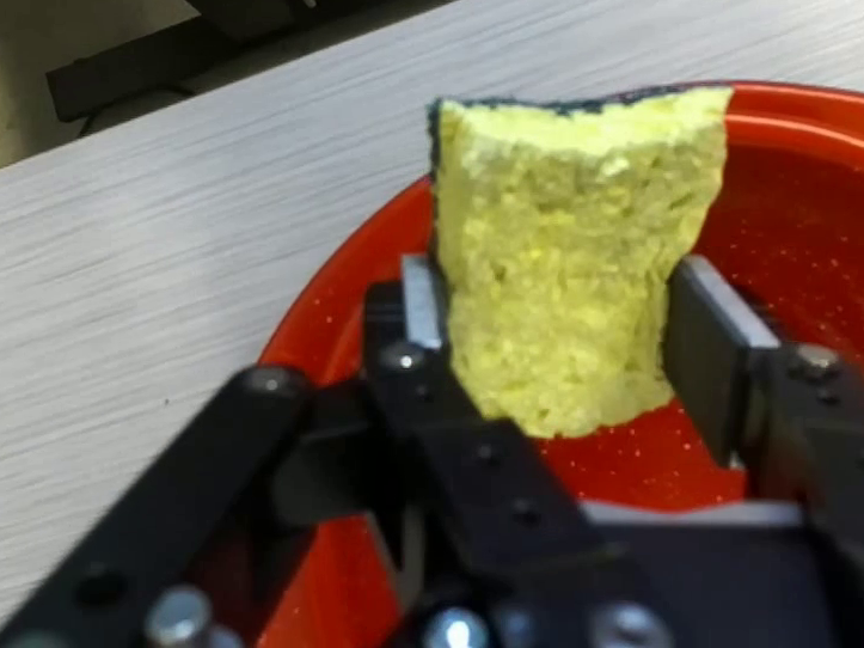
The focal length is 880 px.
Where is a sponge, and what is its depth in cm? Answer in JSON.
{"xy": [574, 185], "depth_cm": 14.9}
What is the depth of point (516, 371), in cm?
15.8
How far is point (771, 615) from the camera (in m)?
0.086
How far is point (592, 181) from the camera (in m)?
0.147
